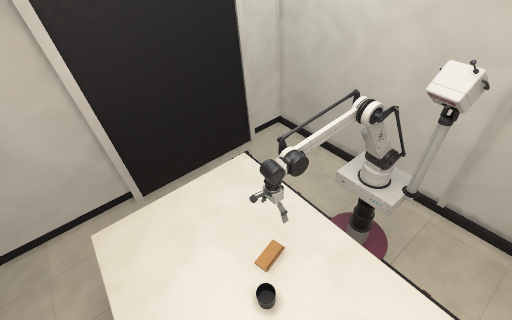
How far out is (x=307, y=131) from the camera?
342.2 centimetres

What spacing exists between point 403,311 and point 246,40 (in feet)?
9.08

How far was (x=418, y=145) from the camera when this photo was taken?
2291 millimetres

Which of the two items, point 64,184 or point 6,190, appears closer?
point 6,190

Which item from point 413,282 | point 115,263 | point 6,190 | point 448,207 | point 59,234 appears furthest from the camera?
point 59,234

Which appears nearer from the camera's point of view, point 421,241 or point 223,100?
point 421,241

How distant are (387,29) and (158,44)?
1.96m

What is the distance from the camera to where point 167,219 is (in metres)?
1.65

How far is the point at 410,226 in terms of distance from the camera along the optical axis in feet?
7.56

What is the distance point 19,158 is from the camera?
2.03 m

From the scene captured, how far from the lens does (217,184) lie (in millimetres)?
1857

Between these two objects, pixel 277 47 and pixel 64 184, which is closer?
pixel 64 184

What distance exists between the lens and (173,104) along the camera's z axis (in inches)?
99.47

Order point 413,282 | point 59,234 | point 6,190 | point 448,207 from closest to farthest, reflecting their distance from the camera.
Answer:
point 413,282
point 6,190
point 448,207
point 59,234

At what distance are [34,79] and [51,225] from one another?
4.760 ft

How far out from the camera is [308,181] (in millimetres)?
2835

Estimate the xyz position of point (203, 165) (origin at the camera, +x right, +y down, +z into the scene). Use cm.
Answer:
(-68.2, 7.1, 319.2)

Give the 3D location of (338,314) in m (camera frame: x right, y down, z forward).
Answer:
(0.388, 0.727, 1.156)

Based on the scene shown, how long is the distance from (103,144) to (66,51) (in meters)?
0.80

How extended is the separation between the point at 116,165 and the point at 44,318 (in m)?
1.33

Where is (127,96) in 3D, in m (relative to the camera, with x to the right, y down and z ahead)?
(-1.161, -0.574, 2.219)

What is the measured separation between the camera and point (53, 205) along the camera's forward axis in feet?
7.80

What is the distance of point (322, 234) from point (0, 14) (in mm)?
2493
